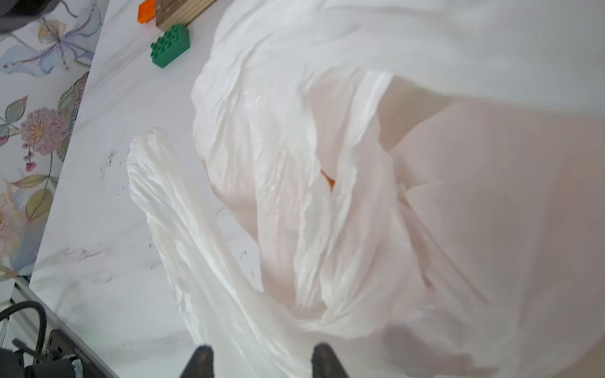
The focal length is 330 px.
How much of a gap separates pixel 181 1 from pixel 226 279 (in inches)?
16.94

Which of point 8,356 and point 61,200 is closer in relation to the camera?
point 8,356

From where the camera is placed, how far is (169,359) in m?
0.370

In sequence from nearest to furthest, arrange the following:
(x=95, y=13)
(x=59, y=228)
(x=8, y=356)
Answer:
(x=8, y=356) → (x=59, y=228) → (x=95, y=13)

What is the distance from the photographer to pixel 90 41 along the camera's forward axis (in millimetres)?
670

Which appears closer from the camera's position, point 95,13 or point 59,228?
point 59,228

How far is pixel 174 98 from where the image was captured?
1.496ft

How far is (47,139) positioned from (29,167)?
63mm

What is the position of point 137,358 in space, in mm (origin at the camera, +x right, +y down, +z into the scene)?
(-207, 197, 395)

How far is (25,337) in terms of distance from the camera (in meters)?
0.540

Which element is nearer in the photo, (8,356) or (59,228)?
(8,356)

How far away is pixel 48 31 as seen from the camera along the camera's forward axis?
0.596 metres

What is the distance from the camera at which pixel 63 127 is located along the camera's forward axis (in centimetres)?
64.6

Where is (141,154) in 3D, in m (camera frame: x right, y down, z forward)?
(-0.084, -0.017, 0.162)

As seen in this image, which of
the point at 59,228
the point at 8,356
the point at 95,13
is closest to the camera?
the point at 8,356

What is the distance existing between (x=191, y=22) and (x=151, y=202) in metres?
0.400

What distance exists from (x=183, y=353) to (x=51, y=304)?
342 millimetres

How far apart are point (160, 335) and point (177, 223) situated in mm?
290

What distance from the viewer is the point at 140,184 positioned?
0.165 meters

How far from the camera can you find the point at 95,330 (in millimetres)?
448

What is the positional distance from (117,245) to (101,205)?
0.279ft

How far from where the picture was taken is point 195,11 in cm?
45.4

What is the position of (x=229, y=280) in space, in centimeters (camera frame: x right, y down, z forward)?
(-3.6, 4.0, 15.4)
